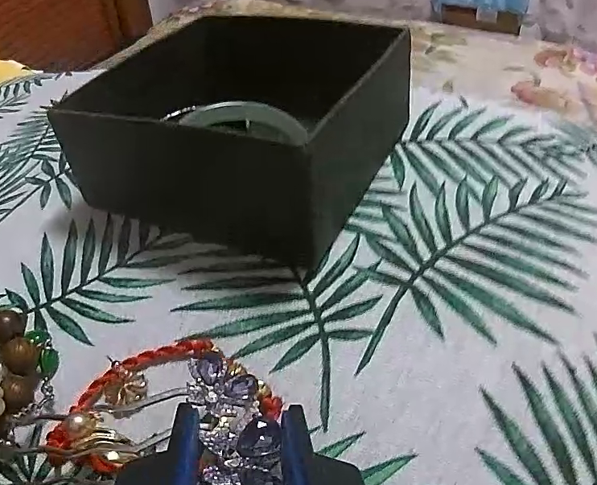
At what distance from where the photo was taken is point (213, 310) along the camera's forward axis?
178 millimetres

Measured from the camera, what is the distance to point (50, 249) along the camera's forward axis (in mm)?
212

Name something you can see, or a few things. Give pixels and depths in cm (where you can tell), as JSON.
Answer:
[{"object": "purple crystal ornament", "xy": [249, 478], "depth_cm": 11.7}, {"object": "pale green bangle", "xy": [244, 113]}, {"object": "black open box", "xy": [242, 174], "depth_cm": 16.9}]

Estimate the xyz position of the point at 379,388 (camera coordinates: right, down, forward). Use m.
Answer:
(0.026, 0.045, 0.150)

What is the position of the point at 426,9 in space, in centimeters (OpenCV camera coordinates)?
(55.0, -97.5, 186.1)

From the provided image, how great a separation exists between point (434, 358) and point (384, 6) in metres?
2.061

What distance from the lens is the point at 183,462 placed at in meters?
0.093

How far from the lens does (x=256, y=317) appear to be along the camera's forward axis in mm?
175

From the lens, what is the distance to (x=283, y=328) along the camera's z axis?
170mm

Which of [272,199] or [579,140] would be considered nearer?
[272,199]

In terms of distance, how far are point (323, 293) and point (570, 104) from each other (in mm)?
988

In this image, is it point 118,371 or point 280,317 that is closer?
point 118,371

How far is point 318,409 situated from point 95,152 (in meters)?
0.142

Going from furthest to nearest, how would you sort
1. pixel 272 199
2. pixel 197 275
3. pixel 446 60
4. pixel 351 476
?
pixel 446 60 → pixel 197 275 → pixel 272 199 → pixel 351 476

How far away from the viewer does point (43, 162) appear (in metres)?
0.276

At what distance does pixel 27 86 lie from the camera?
386mm

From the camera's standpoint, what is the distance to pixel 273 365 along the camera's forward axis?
0.159 meters

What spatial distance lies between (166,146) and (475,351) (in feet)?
0.429
